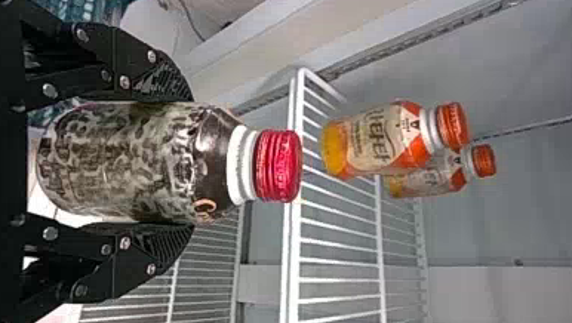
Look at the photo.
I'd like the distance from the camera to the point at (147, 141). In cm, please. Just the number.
15.5
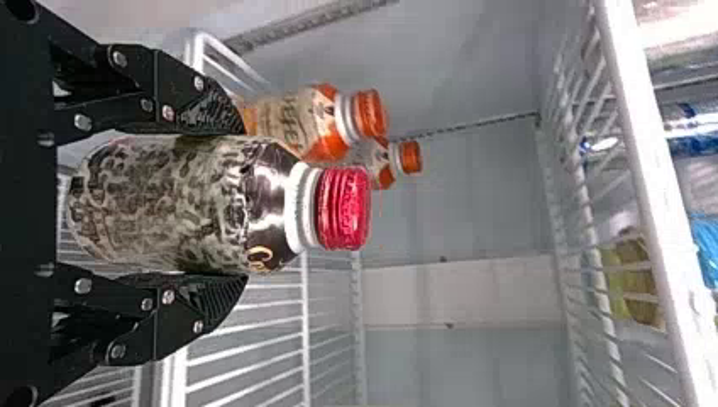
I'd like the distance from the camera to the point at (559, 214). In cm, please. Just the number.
46.7
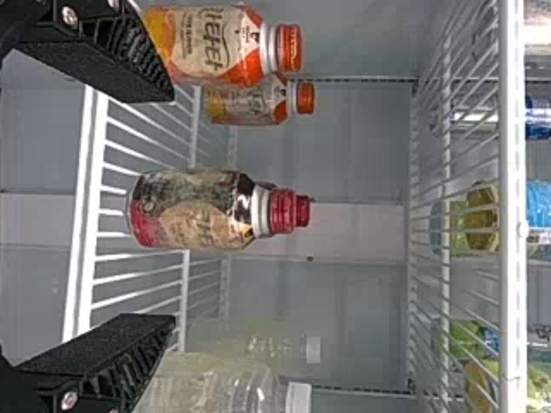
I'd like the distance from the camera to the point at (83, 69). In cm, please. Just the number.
14.6
